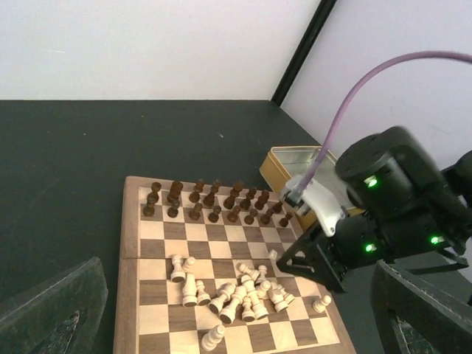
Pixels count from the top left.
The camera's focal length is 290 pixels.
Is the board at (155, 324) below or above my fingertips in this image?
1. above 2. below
2

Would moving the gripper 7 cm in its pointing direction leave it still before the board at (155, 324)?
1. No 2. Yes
2

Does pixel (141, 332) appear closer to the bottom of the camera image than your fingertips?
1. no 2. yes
2

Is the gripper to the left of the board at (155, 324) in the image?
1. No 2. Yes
1

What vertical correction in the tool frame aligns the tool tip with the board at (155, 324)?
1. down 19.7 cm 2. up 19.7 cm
1

